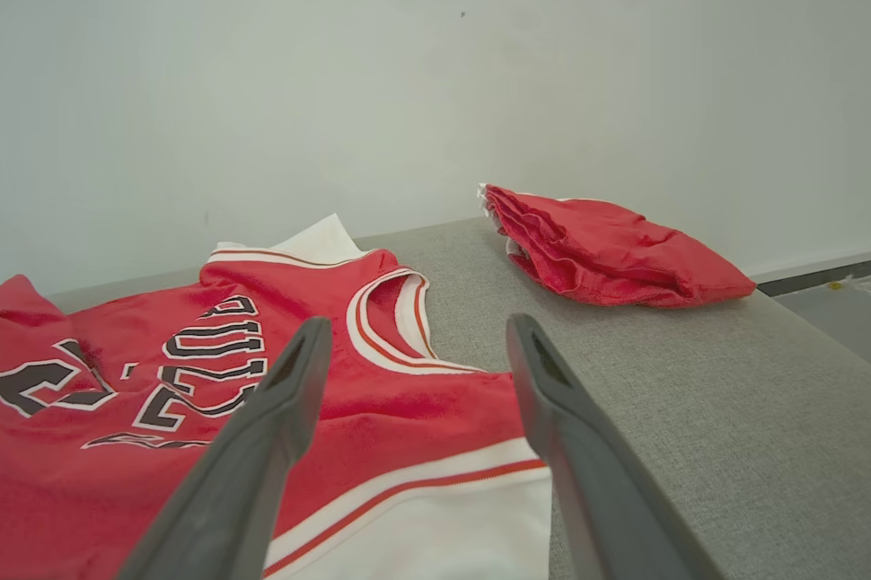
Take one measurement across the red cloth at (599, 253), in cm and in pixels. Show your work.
True size ≈ 16.6 cm
Opposite edges: (510, 240), (742, 274)
Apparent size = √((742 − 510)² + (274 − 240)²) = 234 px
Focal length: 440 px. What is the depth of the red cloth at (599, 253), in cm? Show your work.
Distance from the camera = focal length × true size ÷ apparent size = 440 × 16.6 ÷ 234 = 31.2 cm
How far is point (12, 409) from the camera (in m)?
0.211
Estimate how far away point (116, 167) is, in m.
0.542
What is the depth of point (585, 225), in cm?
31.0
